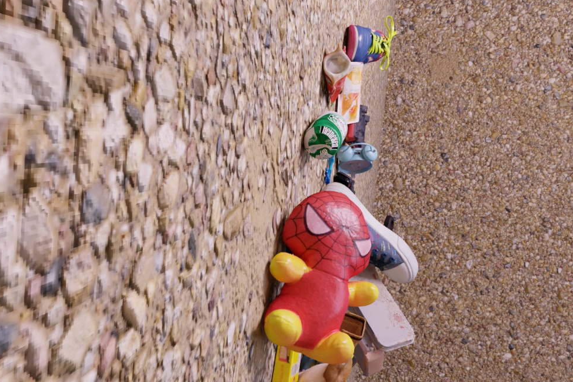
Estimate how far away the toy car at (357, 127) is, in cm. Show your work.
Endpoints: (362, 104), (353, 142)
Actual size ≈ 8.5 cm
Size in pixels = sqrt((362 - 353)^2 + (142 - 104)^2) = 39 px
Focal length ≈ 540 px
Distance from the camera = focal length * actual size / size in pixels = 540 * 8.5 / 39 = 117.7 cm
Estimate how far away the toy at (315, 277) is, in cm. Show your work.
Endpoints: (321, 190), (321, 363)
Actual size ≈ 21.7 cm
Size in pixels = 363 - 190 = 173 px
Distance from the camera = focal length * actual size / size in pixels = 540 * 21.7 / 173 = 67.7 cm
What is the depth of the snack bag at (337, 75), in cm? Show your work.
Endpoints: (325, 54), (335, 101)
Actual size ≈ 8.1 cm
Size in pixels = sqrt((335 - 325)^2 + (101 - 54)^2) = 48 px
Distance from the camera = focal length * actual size / size in pixels = 540 * 8.1 / 48 = 91.1 cm
